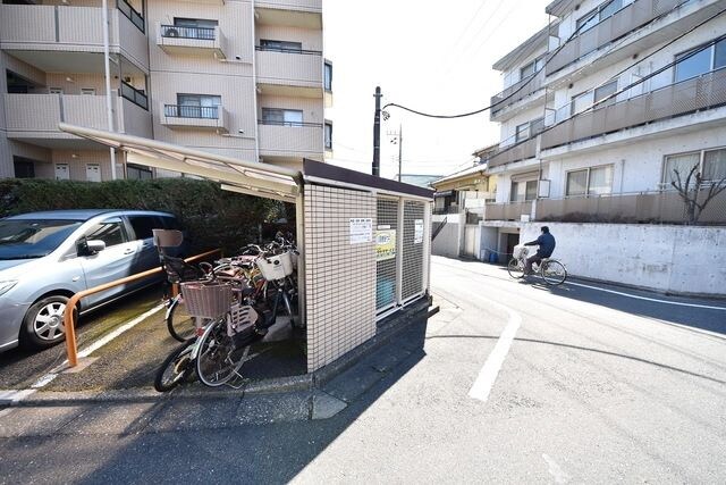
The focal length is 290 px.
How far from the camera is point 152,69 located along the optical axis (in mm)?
11227

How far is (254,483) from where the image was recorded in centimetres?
191

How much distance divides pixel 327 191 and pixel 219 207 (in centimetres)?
630

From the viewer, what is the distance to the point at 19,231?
4.25 metres

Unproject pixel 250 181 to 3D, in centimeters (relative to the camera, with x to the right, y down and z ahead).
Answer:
(-154, -83, 398)

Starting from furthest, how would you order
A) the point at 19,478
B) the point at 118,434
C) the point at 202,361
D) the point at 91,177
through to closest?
the point at 91,177 → the point at 202,361 → the point at 118,434 → the point at 19,478

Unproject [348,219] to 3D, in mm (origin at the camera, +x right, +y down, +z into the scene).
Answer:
(-161, -257, 3311)

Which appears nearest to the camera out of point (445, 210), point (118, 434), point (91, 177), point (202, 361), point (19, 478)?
point (19, 478)

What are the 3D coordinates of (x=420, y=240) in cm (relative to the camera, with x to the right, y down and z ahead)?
(105, -4, 538)

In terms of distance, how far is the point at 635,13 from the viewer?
9.51 m

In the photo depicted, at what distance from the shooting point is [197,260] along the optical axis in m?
7.14

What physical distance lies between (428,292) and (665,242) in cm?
697

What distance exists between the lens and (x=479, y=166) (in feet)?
61.4

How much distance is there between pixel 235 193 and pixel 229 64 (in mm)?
6886

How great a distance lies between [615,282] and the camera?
8828mm

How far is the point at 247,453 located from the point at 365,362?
161cm

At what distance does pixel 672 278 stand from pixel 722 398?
6415mm

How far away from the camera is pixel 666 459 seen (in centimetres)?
213

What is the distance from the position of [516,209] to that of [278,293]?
41.1 feet

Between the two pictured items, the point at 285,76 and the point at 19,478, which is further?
the point at 285,76

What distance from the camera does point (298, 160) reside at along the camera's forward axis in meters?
13.2

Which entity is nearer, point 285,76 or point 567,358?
point 567,358

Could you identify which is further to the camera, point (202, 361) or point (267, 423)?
point (202, 361)
